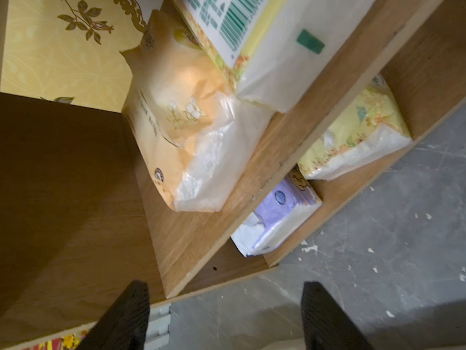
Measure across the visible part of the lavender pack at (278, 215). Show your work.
Actual size: about 10.8 cm
Opposite edges: (241, 253), (309, 185)
Size in the image = sqrt((309 - 241)^2 + (253 - 185)^2) = 96 px
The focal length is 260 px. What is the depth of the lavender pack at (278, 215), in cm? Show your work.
Distance = focal length * actual size / size in the image = 260 * 10.8 / 96 = 29.2 cm
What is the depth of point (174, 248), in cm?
24.8
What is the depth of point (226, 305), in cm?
42.6
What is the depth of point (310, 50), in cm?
12.9
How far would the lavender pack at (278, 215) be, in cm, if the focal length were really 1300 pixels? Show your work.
Distance = focal length * actual size / size in the image = 1300 * 10.8 / 96 = 146.3 cm
